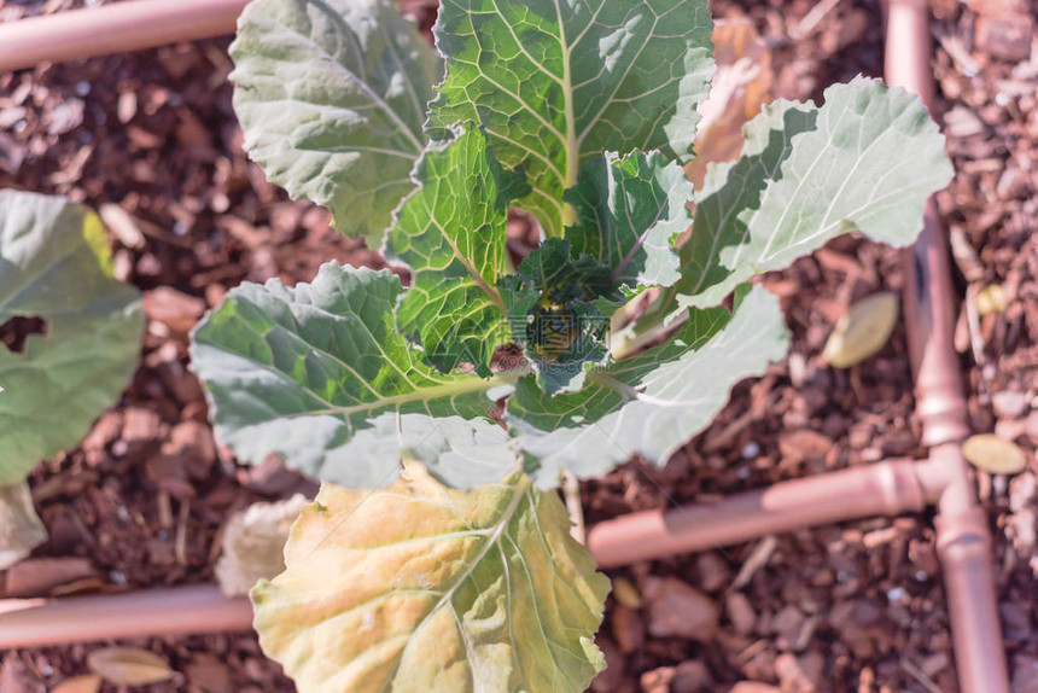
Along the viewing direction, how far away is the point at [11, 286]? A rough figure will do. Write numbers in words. Fifty-five centimetres
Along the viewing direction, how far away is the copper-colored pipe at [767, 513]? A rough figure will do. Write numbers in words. Fifty-four centimetres
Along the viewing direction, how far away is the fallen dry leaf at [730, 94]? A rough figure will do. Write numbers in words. Fifty-four centimetres
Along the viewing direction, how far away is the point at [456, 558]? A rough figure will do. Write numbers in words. Forty-six centimetres
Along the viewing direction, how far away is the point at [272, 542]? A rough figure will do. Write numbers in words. Fifty-five centimetres
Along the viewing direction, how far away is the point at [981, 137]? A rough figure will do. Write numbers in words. Fifty-nine centimetres
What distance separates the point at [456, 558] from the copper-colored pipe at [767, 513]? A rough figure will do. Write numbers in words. Sixteen centimetres
